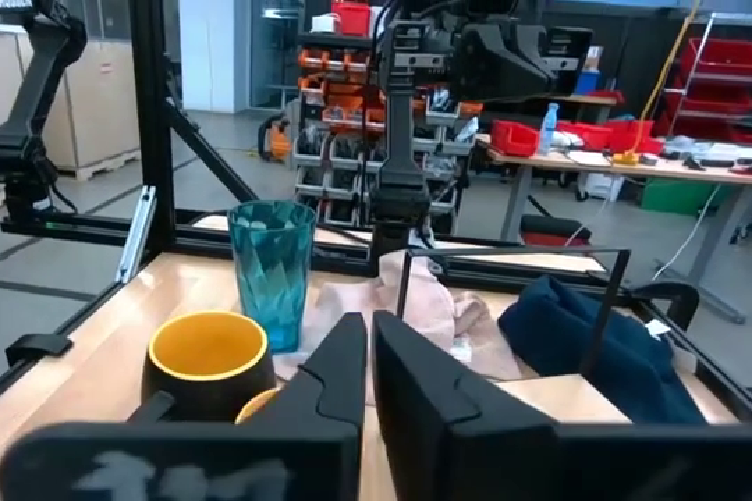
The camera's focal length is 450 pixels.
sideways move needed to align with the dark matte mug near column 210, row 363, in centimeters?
10.2 cm to the left
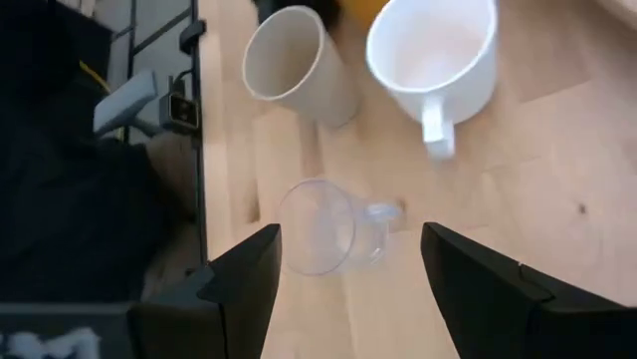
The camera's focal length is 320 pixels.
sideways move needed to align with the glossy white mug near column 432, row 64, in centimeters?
7.0 cm to the right
